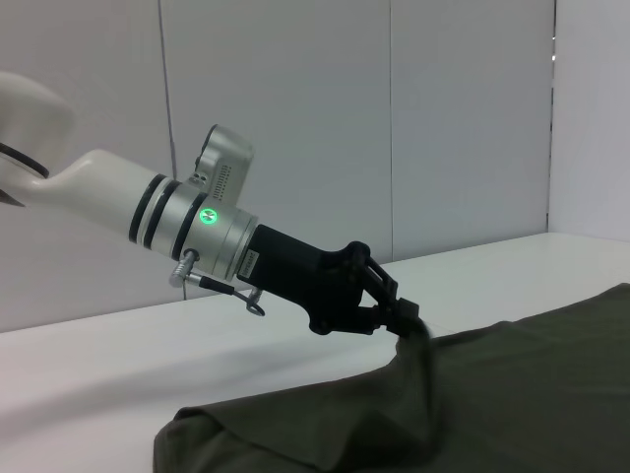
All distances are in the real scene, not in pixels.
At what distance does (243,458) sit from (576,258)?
786 mm

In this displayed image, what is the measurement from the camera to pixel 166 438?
1.479 feet

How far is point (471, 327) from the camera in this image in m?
0.70

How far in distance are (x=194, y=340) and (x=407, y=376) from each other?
27.6 cm

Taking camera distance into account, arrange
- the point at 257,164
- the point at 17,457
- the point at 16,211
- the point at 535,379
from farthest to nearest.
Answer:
1. the point at 257,164
2. the point at 16,211
3. the point at 535,379
4. the point at 17,457

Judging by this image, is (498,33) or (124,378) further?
(498,33)

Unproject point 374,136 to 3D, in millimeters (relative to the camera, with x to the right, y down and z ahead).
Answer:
(92, -173, 1016)

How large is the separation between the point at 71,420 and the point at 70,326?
10.98 inches

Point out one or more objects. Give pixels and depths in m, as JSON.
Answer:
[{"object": "shirt", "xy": [533, 393], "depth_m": 0.510}]

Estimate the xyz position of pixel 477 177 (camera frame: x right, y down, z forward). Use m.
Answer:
(0.304, -0.117, 1.156)

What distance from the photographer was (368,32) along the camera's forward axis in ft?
3.19

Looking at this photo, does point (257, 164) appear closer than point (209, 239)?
No

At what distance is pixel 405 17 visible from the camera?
100.6 centimetres

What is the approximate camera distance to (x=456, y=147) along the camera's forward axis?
1.12 meters

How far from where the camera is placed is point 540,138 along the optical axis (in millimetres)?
1221

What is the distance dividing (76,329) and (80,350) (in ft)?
0.27

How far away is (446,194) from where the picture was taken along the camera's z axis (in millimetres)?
1122

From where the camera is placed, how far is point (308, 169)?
37.75 inches
